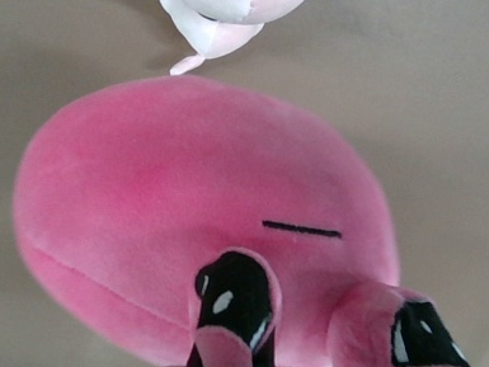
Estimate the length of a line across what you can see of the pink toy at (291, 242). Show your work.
True span ≈ 11.7 cm
Opposite edges: (153, 361), (371, 174)
Span in pixels = √((371 − 153)² + (361 − 174)²) = 287 px
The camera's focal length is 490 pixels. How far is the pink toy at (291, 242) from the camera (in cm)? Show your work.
Depth = focal length × true span ÷ span in pixels = 490 × 11.7 ÷ 287 = 20.0 cm
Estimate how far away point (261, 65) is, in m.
0.48
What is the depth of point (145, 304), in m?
0.18
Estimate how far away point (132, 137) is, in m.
0.19
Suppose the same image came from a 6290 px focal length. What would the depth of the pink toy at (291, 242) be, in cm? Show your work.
Depth = focal length × true span ÷ span in pixels = 6290 × 11.7 ÷ 287 = 256.4 cm
